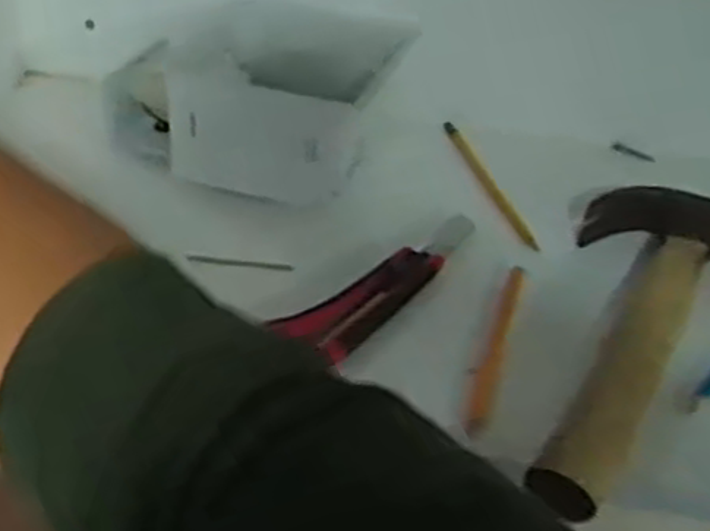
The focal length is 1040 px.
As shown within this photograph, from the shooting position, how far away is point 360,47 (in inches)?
28.19

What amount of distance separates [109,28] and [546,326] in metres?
0.412

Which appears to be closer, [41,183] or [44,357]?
[44,357]

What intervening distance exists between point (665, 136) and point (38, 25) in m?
0.543

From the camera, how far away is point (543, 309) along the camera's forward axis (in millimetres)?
641

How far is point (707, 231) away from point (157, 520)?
50.6 cm

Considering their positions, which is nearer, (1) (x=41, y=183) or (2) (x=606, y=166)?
(1) (x=41, y=183)

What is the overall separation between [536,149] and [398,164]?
0.118m

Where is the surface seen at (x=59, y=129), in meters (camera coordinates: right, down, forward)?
(-0.217, -0.100, 0.747)

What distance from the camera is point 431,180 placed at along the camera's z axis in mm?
741

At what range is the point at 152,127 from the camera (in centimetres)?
76.9

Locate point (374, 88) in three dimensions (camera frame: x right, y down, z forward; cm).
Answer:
(1.3, -12.6, 73.8)

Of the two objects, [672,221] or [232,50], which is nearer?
[672,221]

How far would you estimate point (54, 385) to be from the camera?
0.934 ft

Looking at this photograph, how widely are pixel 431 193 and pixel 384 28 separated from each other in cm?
12.1

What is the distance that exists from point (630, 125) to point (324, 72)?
13.51 inches

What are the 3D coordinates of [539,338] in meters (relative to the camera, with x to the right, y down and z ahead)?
(0.111, 0.044, 0.640)

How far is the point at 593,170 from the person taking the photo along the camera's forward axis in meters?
0.783

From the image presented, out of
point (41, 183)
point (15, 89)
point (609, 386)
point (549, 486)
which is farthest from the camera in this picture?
point (15, 89)

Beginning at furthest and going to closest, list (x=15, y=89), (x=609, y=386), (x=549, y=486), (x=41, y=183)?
(x=15, y=89)
(x=609, y=386)
(x=549, y=486)
(x=41, y=183)

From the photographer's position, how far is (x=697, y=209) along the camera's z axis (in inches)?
27.08

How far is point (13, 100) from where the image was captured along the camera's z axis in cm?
74.6

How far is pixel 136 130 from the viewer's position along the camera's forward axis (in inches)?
30.43
